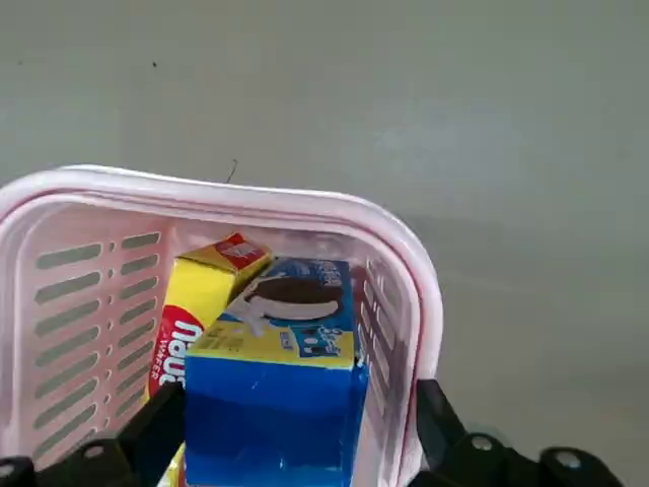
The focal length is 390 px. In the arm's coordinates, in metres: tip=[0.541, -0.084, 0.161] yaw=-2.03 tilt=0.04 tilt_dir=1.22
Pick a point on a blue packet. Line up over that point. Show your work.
Blue packet: at (273, 405)
Where the gripper would land: (304, 382)
Gap right in the image ≈ -0.008 m
Gap up in the image ≈ 0.001 m
Image right, in the arm's axes = (cos(yaw), sin(yaw)) = (cos(-2.03), sin(-2.03)) = (-0.443, -0.896)
Image up, in the arm's axes = (-sin(yaw), cos(yaw)) = (0.896, -0.443)
Move = gap right * image right + gap up * image up = -0.008 * (-0.443, -0.896) + 0.001 * (0.896, -0.443) = (0.004, 0.007) m
Target = tip + move = (0.541, -0.084) + (0.004, 0.007) = (0.545, -0.077) m
Distance to move = sqrt(0.004^2 + 0.007^2) = 0.008 m
Already lined up (within 0.02 m)? 0.008 < 0.02, so yes
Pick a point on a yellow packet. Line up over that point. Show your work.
Yellow packet: at (193, 315)
Where the gripper would land: (304, 382)
Gap right in the image ≈ -0.070 m
Gap up in the image ≈ 0.008 m
Image right, in the arm's axes = (cos(yaw), sin(yaw)) = (cos(-2.03), sin(-2.03)) = (-0.443, -0.896)
Image up, in the arm's axes = (-sin(yaw), cos(yaw)) = (0.896, -0.443)
Move = gap right * image right + gap up * image up = -0.070 * (-0.443, -0.896) + 0.008 * (0.896, -0.443) = (0.038, 0.059) m
Target = tip + move = (0.541, -0.084) + (0.038, 0.059) = (0.579, -0.025) m
Distance to move = sqrt(0.038^2 + 0.059^2) = 0.070 m
Already lined up (within 0.02 m)? 0.070 >= 0.02, so no
